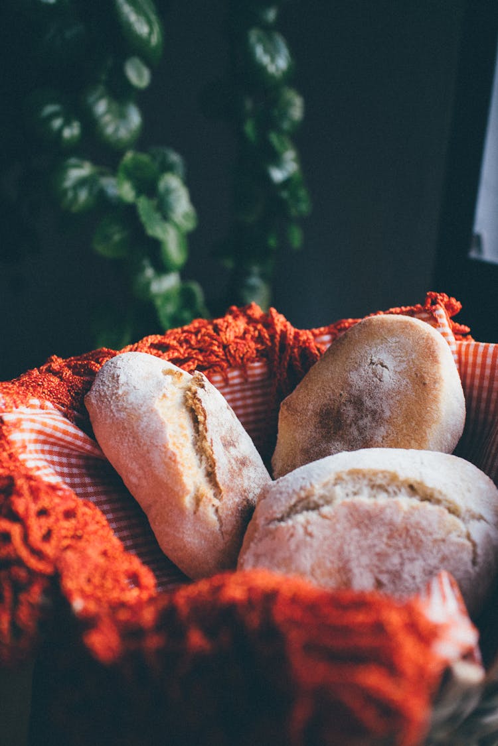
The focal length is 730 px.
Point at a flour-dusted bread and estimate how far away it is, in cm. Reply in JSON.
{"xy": [179, 457], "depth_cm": 37.2}
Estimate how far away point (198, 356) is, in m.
0.452
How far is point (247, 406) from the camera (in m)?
0.469
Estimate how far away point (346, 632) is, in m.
0.242
